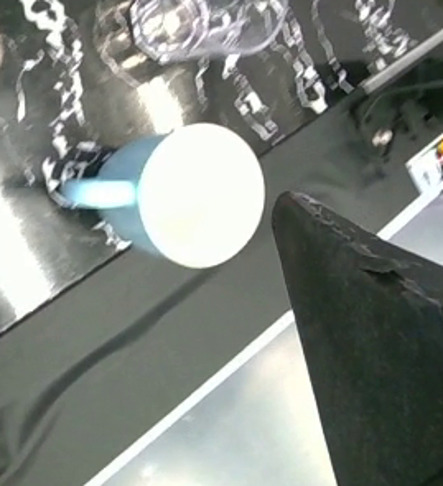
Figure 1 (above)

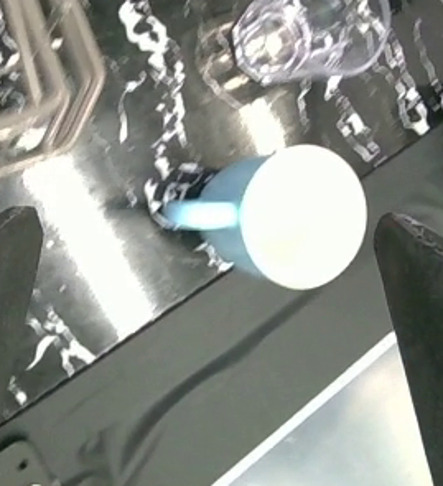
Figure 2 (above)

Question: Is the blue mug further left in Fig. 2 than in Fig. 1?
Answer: no

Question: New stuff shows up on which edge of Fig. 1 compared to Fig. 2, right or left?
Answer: right

